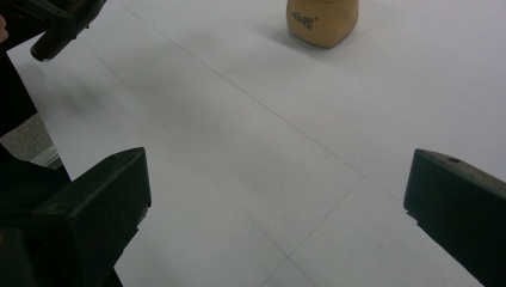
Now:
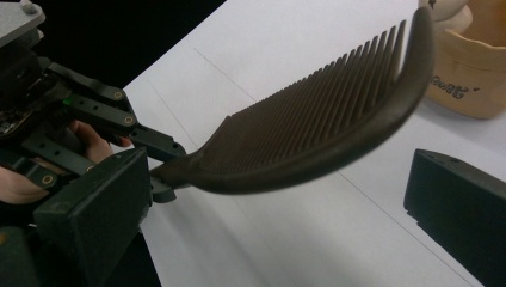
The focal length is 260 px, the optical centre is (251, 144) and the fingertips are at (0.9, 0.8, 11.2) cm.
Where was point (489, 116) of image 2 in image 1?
[331, 45]
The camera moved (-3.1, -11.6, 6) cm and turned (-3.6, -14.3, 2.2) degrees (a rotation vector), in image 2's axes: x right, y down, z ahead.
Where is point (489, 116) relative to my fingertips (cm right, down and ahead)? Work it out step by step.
Match in image 1: (331, 45)
Lens distortion: small
Corrected for the turn = (331, 45) rotated by (3.6, 14.3, -2.2) degrees = (408, 8)
Parallax in y = 8 − 116 = -108 px
Pixels from centre = 8 − 144 = -136 px
Depth = (focal length × move down − pixels from centre × move ahead) / parallax = (260 × (-11.6) − (-136) × 6) / (-108) = (-3016 − (-816)) / (-108) = -2200 / (-108) = 20.4 cm
Right of the camera ≈ 18.9 cm
Down from the camera ≈ -2.2 cm
From the fingertips = (right, down, depth) − fingertips = (18.9, -2.2, 20.4) − (0.9, 0.8, 11.2) = (18.0, -3.0, 9.2) cm
Between the fingers? no
